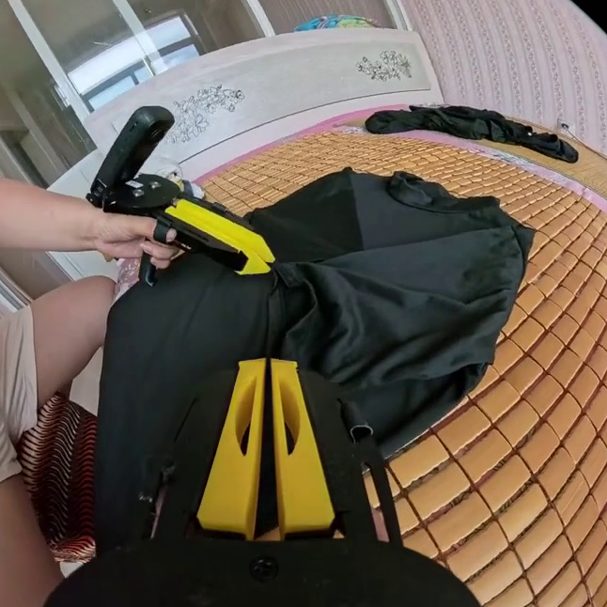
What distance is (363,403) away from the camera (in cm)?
18.1

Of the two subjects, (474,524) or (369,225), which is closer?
(474,524)

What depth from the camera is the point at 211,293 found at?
32.9 centimetres

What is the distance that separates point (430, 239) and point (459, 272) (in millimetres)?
70

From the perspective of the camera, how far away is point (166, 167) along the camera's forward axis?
0.61 m

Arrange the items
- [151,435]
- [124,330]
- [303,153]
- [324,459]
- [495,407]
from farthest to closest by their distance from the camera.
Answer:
[303,153], [124,330], [151,435], [495,407], [324,459]

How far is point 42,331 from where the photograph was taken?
0.35 meters

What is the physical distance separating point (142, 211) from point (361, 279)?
224mm

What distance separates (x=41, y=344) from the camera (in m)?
0.34

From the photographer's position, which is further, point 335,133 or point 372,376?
point 335,133

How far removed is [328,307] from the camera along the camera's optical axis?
0.26m

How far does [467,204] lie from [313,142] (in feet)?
2.60

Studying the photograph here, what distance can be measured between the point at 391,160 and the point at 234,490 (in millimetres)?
687

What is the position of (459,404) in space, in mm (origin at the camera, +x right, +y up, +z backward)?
(116, -67, -166)

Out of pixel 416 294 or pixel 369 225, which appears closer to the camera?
pixel 416 294

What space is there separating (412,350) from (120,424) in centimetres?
29.9

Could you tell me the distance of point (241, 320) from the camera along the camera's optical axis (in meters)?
0.28

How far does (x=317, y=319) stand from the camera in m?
0.25

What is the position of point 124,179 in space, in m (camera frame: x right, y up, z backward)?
(-0.174, 0.137, -0.219)

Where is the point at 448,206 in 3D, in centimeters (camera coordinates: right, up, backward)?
(21.4, 14.9, -35.5)

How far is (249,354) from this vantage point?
0.24 meters

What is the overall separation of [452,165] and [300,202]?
1.174 feet

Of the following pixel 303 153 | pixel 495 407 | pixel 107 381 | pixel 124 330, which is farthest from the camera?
pixel 303 153
